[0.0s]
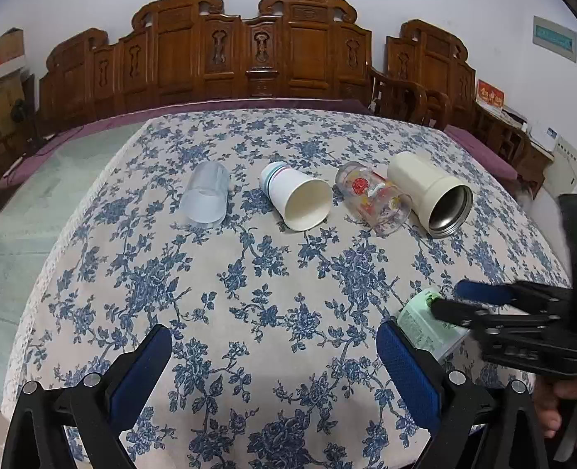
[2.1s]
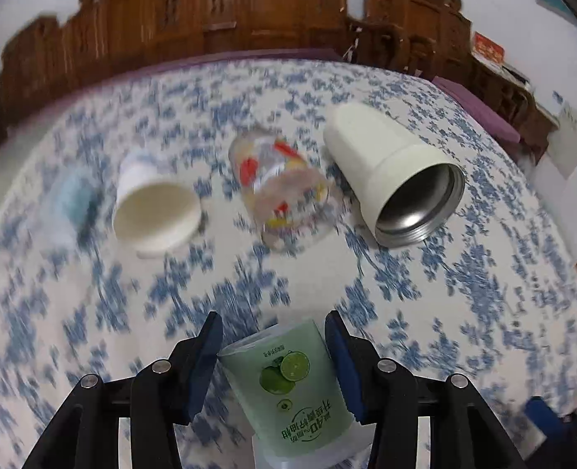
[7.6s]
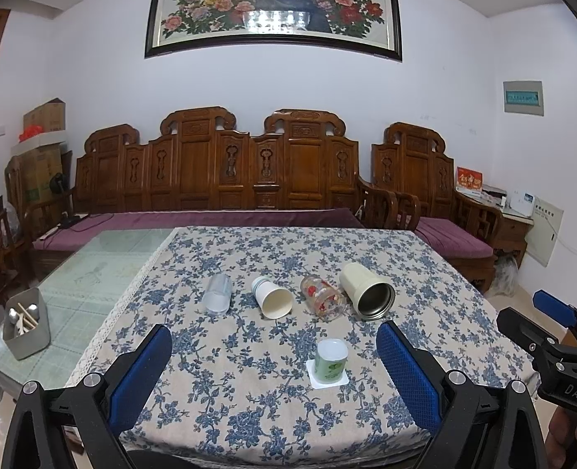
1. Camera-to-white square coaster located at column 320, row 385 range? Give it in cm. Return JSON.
{"answer_cm": 35.2}
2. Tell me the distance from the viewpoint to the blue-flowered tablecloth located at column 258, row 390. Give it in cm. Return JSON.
{"answer_cm": 33.8}
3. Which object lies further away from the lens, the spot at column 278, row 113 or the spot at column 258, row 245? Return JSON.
{"answer": "spot at column 278, row 113"}
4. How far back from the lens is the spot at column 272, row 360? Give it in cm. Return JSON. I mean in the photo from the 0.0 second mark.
{"answer_cm": 20.1}
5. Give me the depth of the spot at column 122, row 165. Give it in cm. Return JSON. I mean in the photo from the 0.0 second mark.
{"answer_cm": 43.5}
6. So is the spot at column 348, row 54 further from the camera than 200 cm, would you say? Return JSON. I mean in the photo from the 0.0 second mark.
{"answer": false}
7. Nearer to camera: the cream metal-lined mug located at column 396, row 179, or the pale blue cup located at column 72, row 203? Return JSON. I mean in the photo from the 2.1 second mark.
{"answer": "cream metal-lined mug"}
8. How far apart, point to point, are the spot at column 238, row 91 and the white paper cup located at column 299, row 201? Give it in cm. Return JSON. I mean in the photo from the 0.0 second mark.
{"answer_cm": 117.3}
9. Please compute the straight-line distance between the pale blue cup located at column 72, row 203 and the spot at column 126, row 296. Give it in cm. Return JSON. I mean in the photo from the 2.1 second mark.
{"answer_cm": 11.4}
